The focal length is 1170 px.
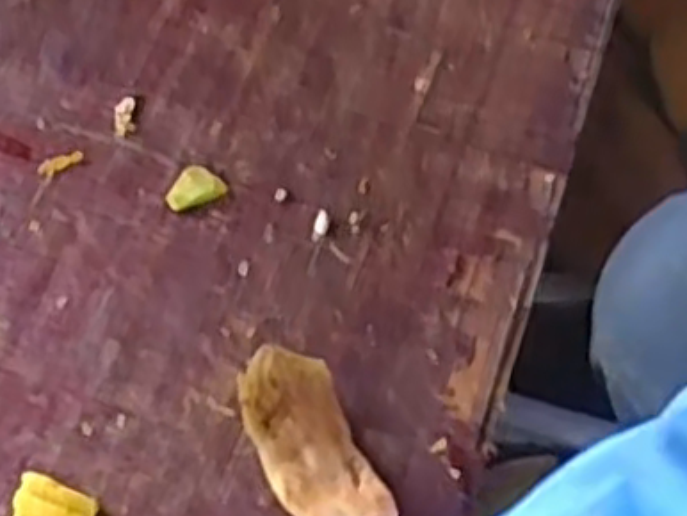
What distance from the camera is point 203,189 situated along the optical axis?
1.805 ft

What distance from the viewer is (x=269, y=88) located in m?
0.577

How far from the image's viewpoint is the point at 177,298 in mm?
530

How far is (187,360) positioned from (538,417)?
0.563 feet

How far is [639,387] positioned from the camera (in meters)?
0.506

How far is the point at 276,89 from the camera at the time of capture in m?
0.577

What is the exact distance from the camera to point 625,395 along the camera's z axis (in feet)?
1.708

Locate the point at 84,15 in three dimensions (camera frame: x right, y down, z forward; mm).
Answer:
(-131, -123, 585)

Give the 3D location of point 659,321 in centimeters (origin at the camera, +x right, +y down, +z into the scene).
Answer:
(13.2, 2.6, 48.7)

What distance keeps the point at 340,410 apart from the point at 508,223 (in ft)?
0.394

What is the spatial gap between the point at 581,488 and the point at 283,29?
12.78 inches

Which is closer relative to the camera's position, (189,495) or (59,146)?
(189,495)

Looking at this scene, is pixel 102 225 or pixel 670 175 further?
pixel 670 175

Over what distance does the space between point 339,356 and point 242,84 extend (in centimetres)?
14.8

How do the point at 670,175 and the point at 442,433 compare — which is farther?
the point at 670,175

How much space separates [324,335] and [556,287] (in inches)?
5.68

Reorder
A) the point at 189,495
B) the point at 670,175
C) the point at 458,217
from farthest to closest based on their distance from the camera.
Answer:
the point at 670,175 → the point at 458,217 → the point at 189,495

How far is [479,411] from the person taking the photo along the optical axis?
520mm

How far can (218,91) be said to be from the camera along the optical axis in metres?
0.576

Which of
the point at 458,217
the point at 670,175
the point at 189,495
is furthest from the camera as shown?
the point at 670,175

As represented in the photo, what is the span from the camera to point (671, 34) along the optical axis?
2.866ft

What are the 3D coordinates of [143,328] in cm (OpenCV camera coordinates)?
(-8.8, 3.1, 52.5)

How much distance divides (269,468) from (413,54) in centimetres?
21.9
